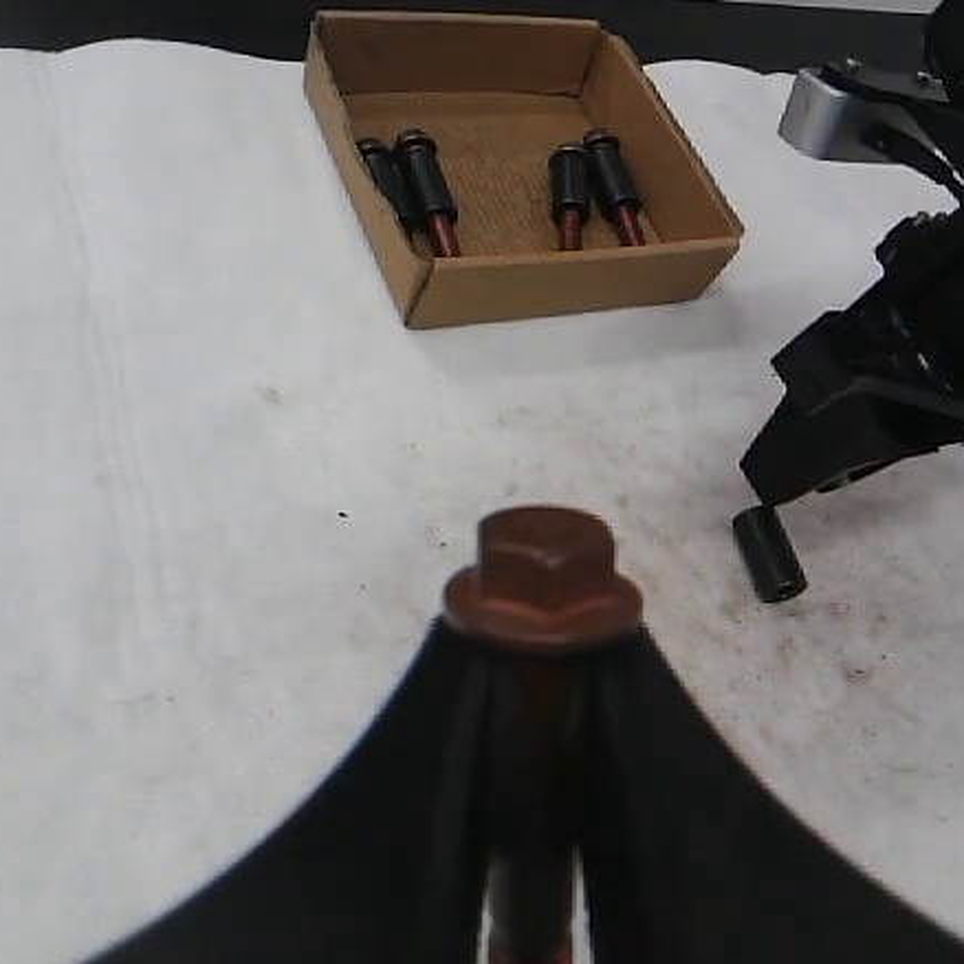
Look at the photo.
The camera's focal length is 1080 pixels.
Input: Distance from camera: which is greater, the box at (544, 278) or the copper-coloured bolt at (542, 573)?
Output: The box
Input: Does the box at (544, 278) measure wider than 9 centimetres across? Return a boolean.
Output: True
